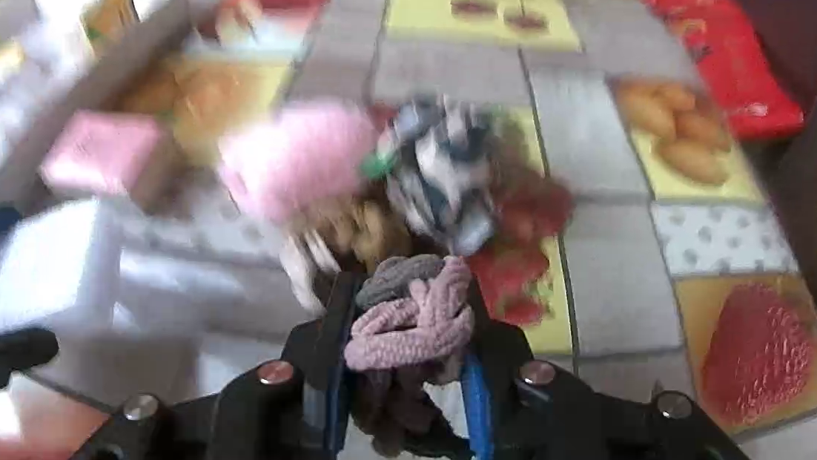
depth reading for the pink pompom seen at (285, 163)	18.4 centimeters
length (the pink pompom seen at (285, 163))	7.2 centimeters
